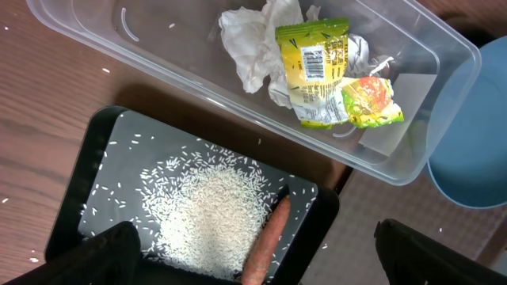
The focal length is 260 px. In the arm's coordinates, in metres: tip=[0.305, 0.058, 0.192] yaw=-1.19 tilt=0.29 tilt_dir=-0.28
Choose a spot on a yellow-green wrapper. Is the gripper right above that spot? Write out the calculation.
Yellow-green wrapper: at (313, 66)
Going straight down, the gripper lands at: (221, 132)
Gap right in the picture ≈ 0.074 m
Gap up in the picture ≈ 0.069 m
Picture right, in the arm's axes = (cos(yaw), sin(yaw)) = (cos(-1.19), sin(-1.19)) = (0.372, -0.928)
Picture up, in the arm's axes = (-sin(yaw), cos(yaw)) = (0.928, 0.372)
Move = gap right · picture right + gap up · picture up = 0.074 · (0.372, -0.928) + 0.069 · (0.928, 0.372) = (0.092, -0.043) m
Target = tip + move = (0.305, 0.058) + (0.092, -0.043) = (0.397, 0.015) m
Distance to move = √(0.092² + (-0.043)²) = 0.102 m
Lined up (within 0.02 m)? 0.102 ≥ 0.02, so no
